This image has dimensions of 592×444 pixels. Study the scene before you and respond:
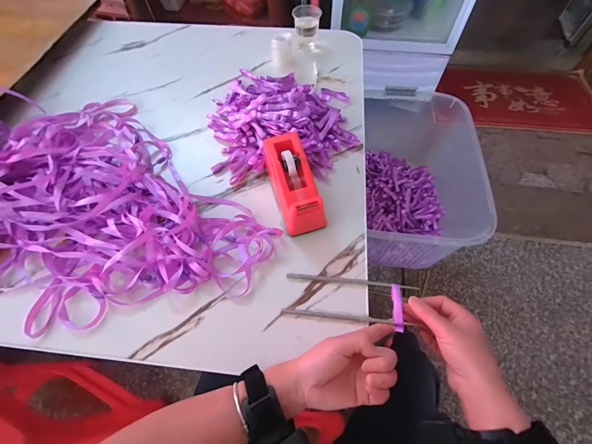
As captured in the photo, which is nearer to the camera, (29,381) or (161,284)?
(161,284)

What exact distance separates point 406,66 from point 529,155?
33.76 inches

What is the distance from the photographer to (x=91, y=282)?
0.381 meters

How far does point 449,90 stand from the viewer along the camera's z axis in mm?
1834

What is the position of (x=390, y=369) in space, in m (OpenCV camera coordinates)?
(0.100, 0.156, 0.289)

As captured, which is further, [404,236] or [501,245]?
[501,245]

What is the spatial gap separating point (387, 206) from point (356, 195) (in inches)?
17.00

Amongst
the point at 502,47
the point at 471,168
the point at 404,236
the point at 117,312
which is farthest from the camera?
the point at 502,47

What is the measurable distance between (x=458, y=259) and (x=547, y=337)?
1.303 ft

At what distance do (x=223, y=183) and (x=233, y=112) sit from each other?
157 mm

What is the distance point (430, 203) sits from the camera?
0.811 metres

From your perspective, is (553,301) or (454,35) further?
(454,35)

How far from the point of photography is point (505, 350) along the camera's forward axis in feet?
3.320

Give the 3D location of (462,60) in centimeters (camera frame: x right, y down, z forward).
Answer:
(117.9, -114.9, 194.1)

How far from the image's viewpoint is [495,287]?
1.125 m

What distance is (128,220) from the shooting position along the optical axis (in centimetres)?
42.2

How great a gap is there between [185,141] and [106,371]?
3.080 feet

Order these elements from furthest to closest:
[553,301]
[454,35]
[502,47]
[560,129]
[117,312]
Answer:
1. [502,47]
2. [560,129]
3. [454,35]
4. [553,301]
5. [117,312]

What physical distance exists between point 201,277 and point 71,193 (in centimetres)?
26.9

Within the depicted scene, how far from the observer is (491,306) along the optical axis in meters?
1.087

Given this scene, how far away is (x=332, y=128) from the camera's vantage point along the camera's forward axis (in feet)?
1.694

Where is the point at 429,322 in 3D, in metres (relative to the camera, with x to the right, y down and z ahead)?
(0.159, 0.119, 0.324)

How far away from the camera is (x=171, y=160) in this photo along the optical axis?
0.506 metres
